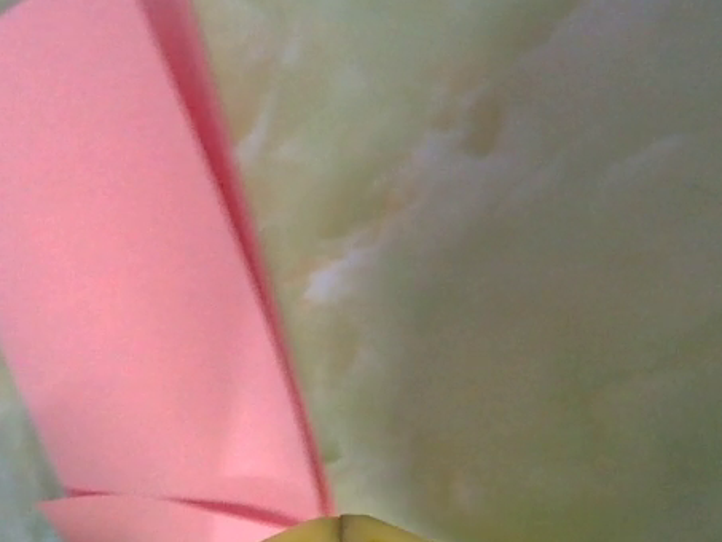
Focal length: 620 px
Operator: Could you figure out which of point 156,223 and point 99,428 is farther away?
Robot: Point 99,428
Operator: I want to know how far point 440,416 is from the camera.
Robot: 8.8 cm
Operator: Depth of point 158,239 from the viewer?
Robot: 11.1 cm
Operator: Pick the farther one: point 510,397 or point 313,423.
Robot: Point 313,423
Operator: Say the depth of point 163,94.
Robot: 10.0 cm
Operator: What's the spatial distance between point 158,239 and point 313,423?
Robot: 4.3 cm
